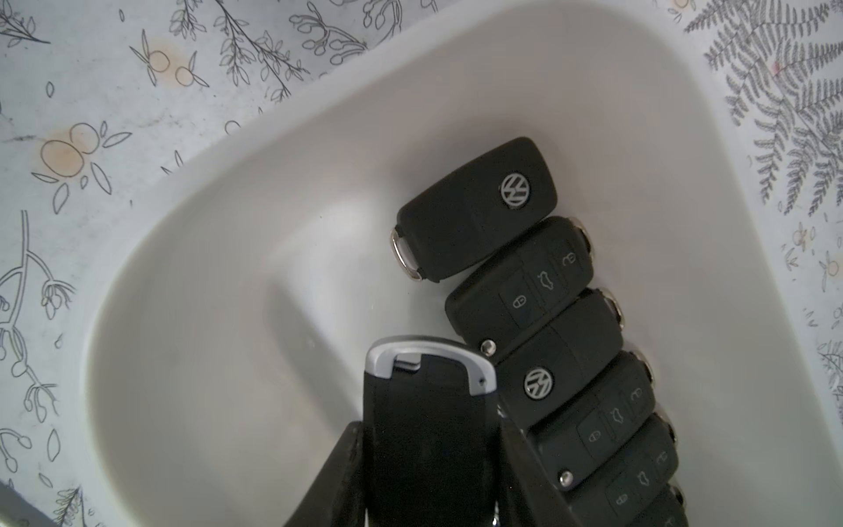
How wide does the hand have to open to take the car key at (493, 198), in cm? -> Approximately 3.3 cm.
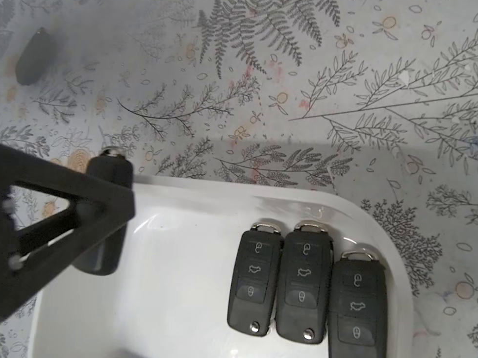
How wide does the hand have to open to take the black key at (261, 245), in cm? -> Approximately 3.1 cm.
